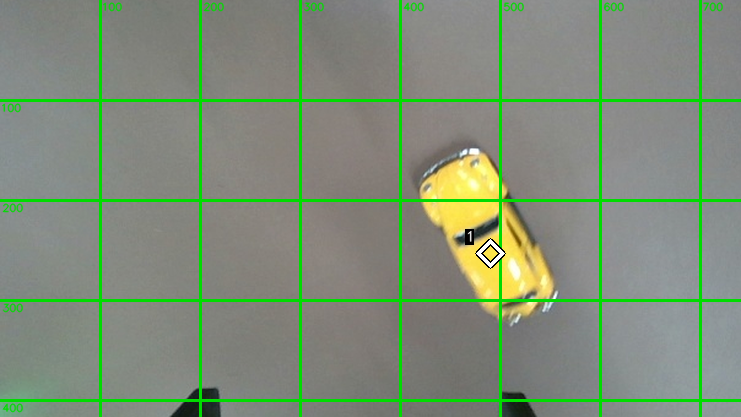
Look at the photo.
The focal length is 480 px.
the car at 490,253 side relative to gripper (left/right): right
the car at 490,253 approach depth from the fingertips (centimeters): 10.8
